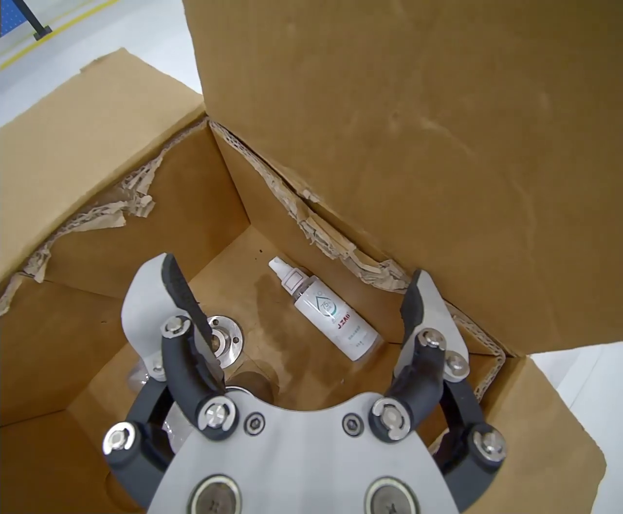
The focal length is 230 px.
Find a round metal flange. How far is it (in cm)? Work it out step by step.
Pixel: (228, 343)
Edges: (224, 316), (227, 367)
Apparent size = sqrt((227 - 224)^2 + (367 - 316)^2) = 51 px
Actual size: about 5.5 cm
Depth = focal length * actual size / apparent size = 230 * 5.5 / 51 = 24.8 cm
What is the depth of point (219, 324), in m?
0.260
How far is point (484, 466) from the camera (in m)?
0.061
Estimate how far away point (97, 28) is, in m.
1.399
